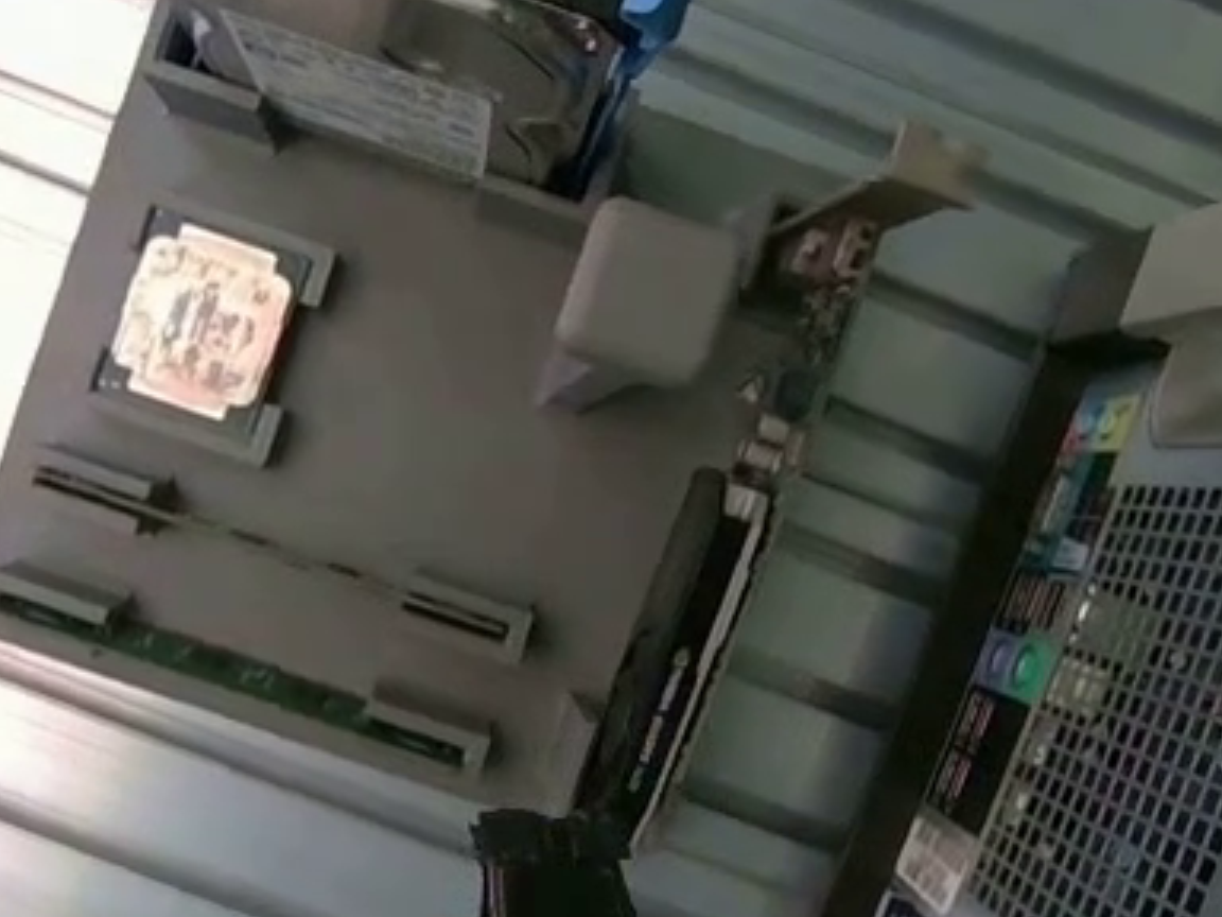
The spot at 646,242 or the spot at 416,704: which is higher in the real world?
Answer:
The spot at 646,242 is higher.
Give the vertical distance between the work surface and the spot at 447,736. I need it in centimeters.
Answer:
It's 3.3 centimetres up.
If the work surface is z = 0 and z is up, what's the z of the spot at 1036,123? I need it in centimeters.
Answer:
Its height is 0.0 centimetres.
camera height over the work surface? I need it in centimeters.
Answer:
The camera is at 37.4 centimetres.
